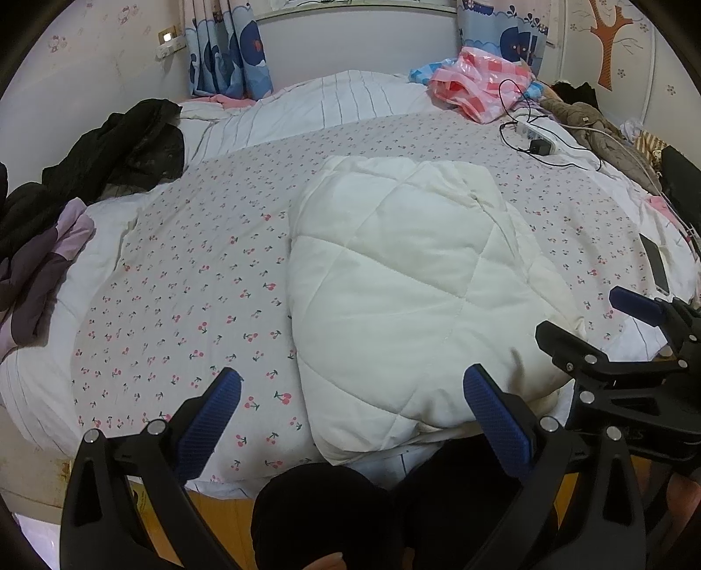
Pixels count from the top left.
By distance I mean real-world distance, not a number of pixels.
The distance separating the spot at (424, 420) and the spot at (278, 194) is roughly 49 centimetres.
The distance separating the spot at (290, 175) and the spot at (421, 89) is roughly 65 centimetres.
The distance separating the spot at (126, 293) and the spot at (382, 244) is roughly 48 centimetres.
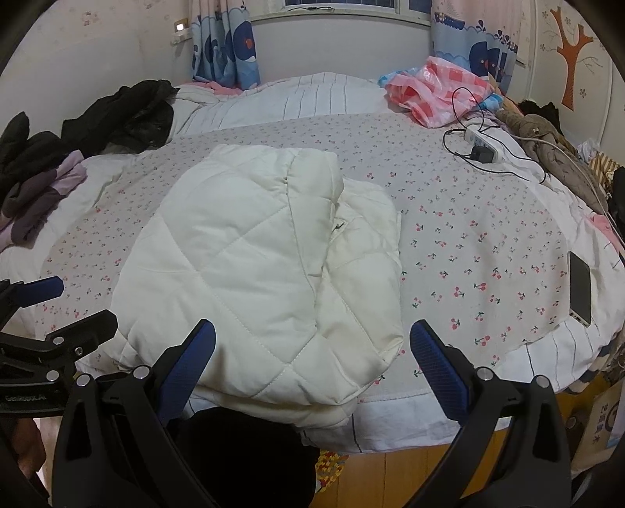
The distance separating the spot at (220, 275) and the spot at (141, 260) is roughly 9 centimetres.
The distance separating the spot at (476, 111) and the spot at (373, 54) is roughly 61 centimetres.
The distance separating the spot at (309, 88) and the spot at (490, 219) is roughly 85 centimetres.
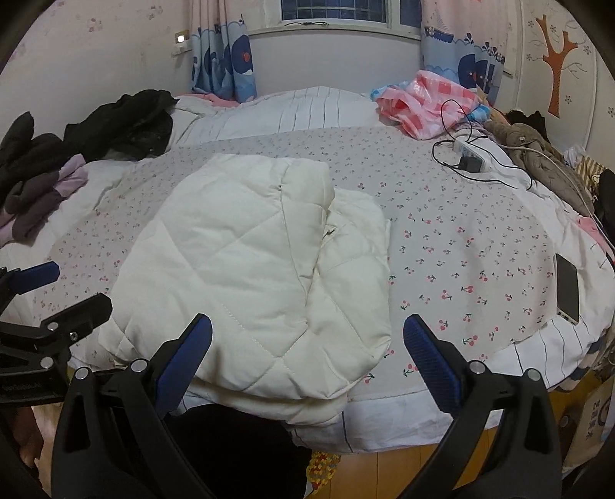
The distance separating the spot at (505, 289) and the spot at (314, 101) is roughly 97 centimetres.
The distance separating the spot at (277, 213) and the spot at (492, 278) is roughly 31 centimetres.
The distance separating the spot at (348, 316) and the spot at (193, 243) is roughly 15 centimetres.
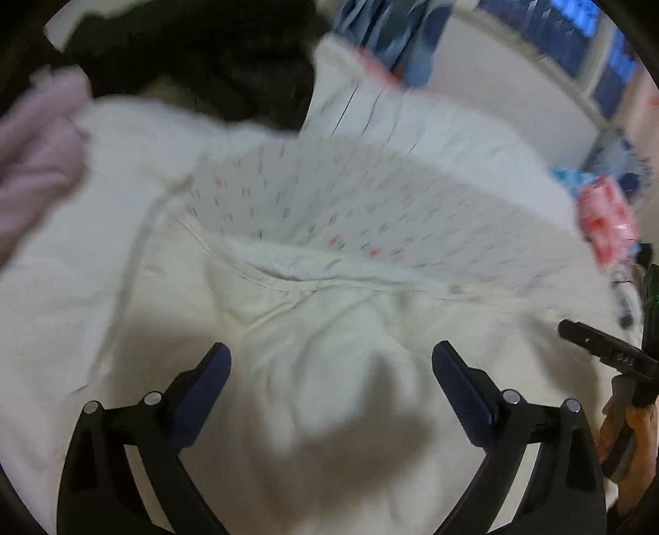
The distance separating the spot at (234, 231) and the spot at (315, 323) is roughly 12 centimetres.
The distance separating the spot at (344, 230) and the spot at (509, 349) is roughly 22 centimetres.
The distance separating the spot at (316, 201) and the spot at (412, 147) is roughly 30 centimetres.
